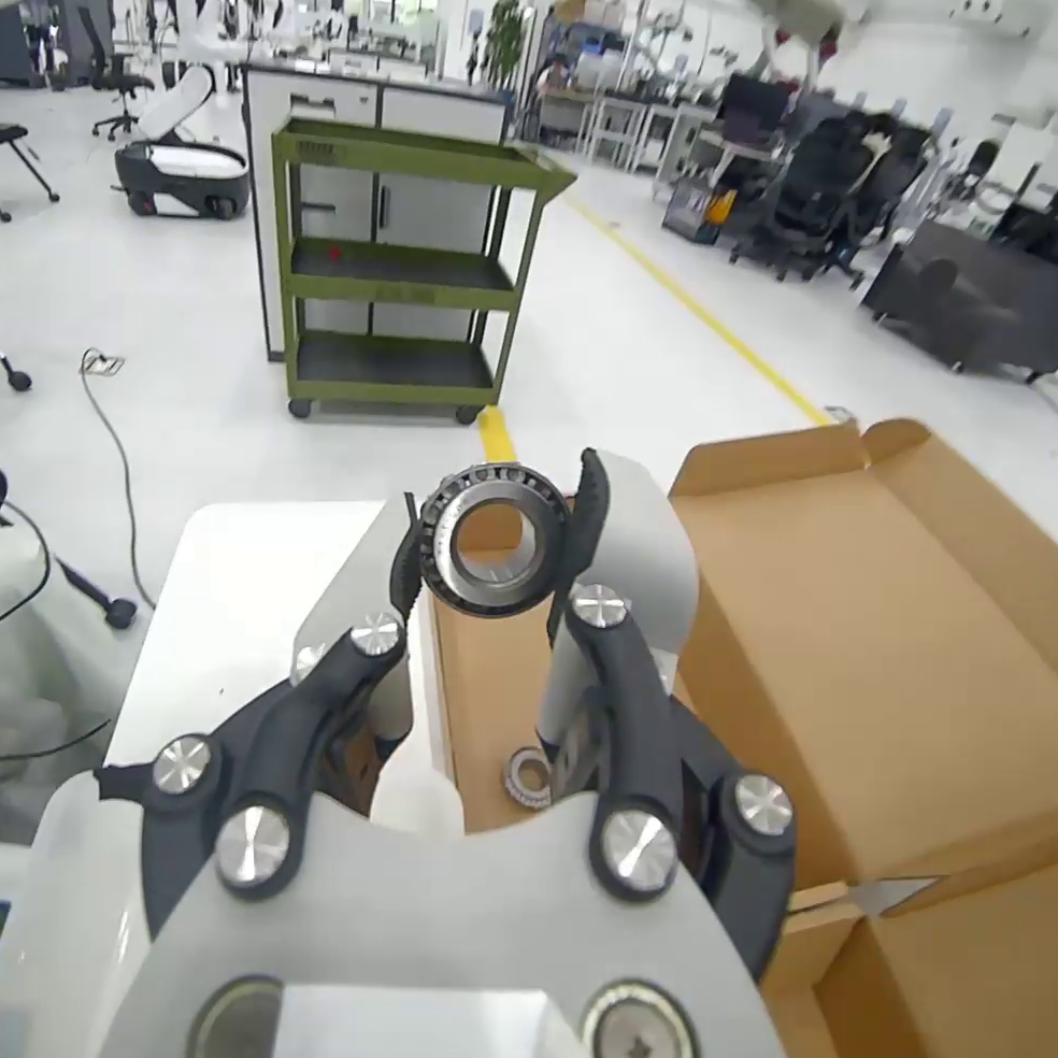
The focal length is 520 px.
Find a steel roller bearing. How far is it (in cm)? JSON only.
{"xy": [498, 588], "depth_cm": 12.0}
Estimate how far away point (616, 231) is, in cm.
359.9
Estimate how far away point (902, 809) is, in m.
0.282
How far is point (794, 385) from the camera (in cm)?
220.2
